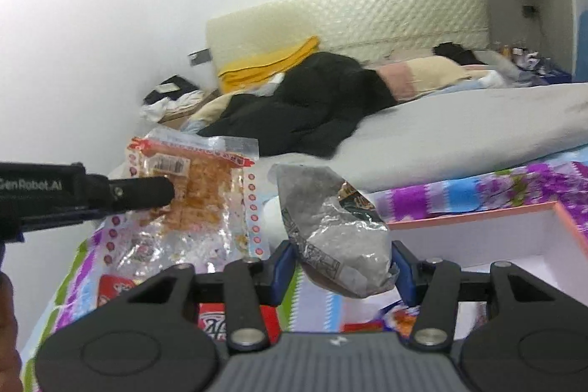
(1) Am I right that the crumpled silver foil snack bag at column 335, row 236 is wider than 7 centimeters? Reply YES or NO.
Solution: NO
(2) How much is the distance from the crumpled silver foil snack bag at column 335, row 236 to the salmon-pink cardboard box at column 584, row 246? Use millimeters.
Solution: 396 millimeters
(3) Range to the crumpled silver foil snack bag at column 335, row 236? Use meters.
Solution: 0.131 meters
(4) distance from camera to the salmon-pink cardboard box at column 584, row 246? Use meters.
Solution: 0.323 meters
